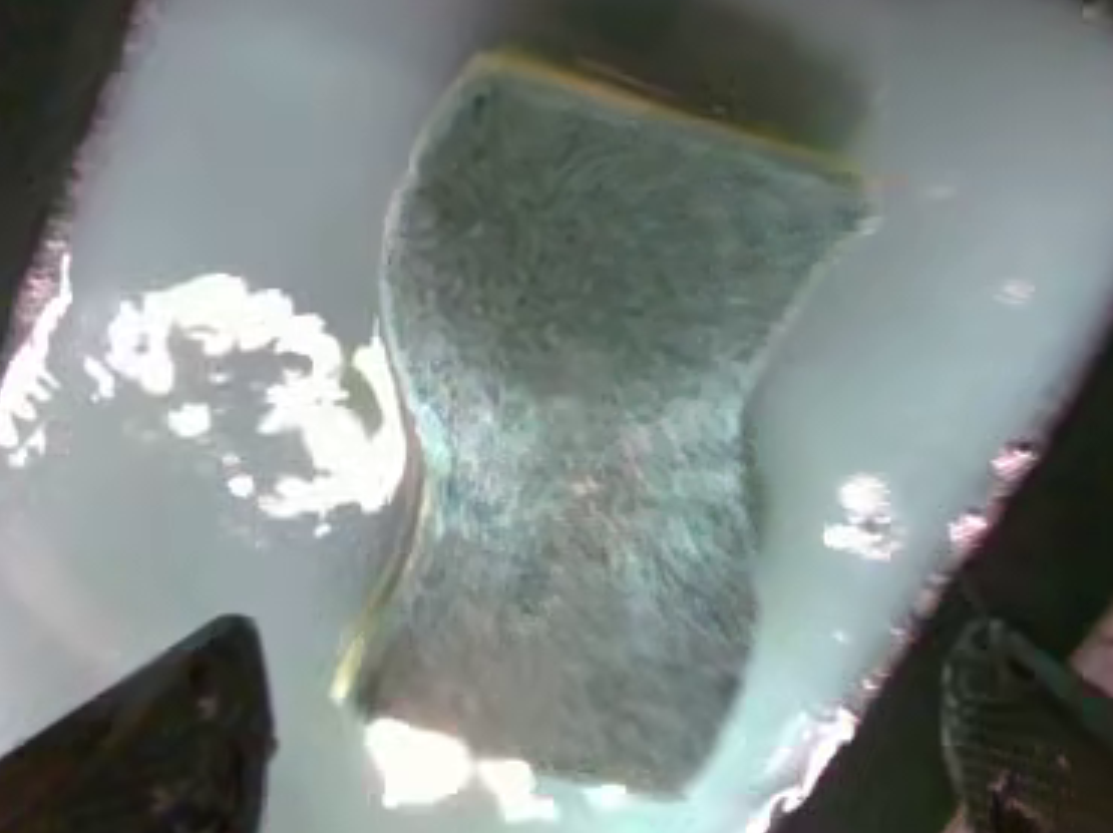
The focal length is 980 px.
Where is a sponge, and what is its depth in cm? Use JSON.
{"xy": [612, 233], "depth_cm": 14.5}
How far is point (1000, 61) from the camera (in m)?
0.164
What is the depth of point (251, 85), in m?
0.160
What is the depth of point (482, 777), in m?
0.199
